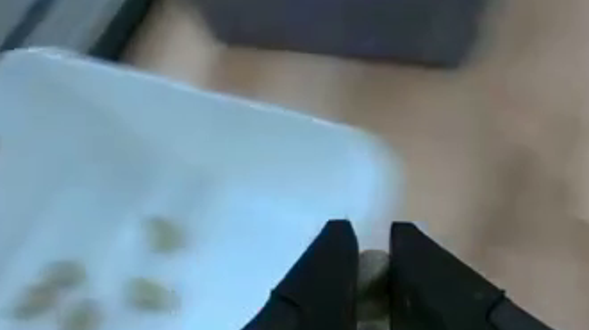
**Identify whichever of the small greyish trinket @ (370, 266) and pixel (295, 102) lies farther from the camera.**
pixel (295, 102)

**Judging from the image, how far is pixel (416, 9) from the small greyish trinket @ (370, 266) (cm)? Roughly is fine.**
I'd say 22 cm.

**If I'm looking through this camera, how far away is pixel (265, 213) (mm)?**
The camera is 288 mm from pixel (265, 213).

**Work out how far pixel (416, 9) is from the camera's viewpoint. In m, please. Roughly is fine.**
Around 0.28 m.

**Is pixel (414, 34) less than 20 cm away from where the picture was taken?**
no

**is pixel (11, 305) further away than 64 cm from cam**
no

